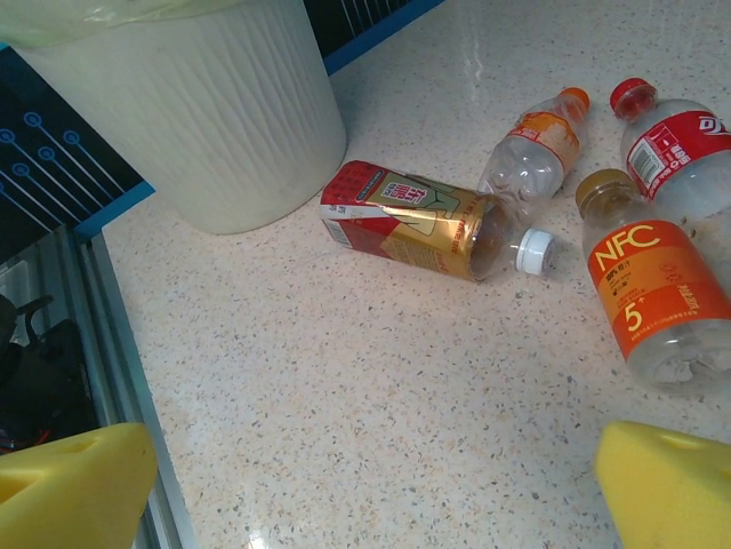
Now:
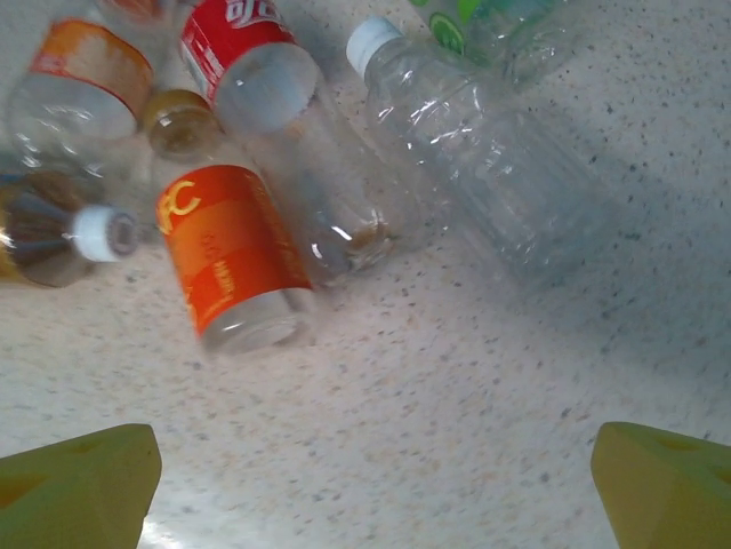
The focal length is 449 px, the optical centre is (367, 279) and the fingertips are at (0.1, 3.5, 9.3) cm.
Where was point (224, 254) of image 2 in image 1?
[686, 281]
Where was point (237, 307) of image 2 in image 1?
[696, 322]
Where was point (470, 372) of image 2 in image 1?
out of view
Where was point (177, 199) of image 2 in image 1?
[634, 235]
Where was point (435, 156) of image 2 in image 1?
out of view
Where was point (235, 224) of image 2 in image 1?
[692, 265]
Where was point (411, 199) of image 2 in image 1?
out of view
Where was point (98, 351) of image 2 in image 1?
[477, 339]
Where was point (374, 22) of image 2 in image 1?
out of view
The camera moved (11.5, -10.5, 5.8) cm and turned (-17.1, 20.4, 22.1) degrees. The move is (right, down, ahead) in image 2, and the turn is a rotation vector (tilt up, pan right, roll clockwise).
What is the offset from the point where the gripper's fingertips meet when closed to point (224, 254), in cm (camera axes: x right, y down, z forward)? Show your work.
In image 1: (686, 281)
Lens distortion: small
Without the rotation = (686, 281) rotated by (17.1, -20.4, -22.1) degrees = (460, 72)
Disparity in x = 460 - 224 = 236 px
Pixels from centre = 460 - 367 = 93 px
Depth = (focal length × move right - pixels from centre × move ahead) / disparity = (449 × 11.5 - 93 × 5.8) / 236 = (5163.5 - 539.4) / 236 = 4624.1 / 236 = 19.6 cm
Right of the camera = (x - centre x) × depth / focal length = (224 - 367) × 19.6 / 449 = -6.2 cm
Down from the camera = (y - centre y) × depth / focal length = (254 - 279) × 19.6 / 449 = -1.1 cm
From the fingertips = (right, down, depth) - fingertips = (-6.2, -1.1, 19.6) - (0.1, 3.5, 9.3) = (-6.3, -4.6, 10.3) cm
If I closed now, would that point be between the fingertips? no
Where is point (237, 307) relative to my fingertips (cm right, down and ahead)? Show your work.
In image 1: (696, 322)
Lens distortion: small
Without the rotation = (696, 322) rotated by (17.1, -20.4, -22.1) degrees = (476, 107)
Disparity in x = 476 - 237 = 239 px
Pixels from centre = 476 - 367 = 109 px
Depth = (focal length × move right - pixels from centre × move ahead) / disparity = (449 × 11.5 - 109 × 5.8) / 239 = (5163.5 - 632.2) / 239 = 4531.3 / 239 = 19.0 cm
Right of the camera = (x - centre x) × depth / focal length = (237 - 367) × 19.0 / 449 = -5.5 cm
Down from the camera = (y - centre y) × depth / focal length = (307 - 279) × 19.0 / 449 = 1.2 cm
From the fingertips = (right, down, depth) - fingertips = (-5.5, 1.2, 19.0) - (0.1, 3.5, 9.3) = (-5.6, -2.3, 9.7) cm
If I closed now, would that point be between the fingertips? no
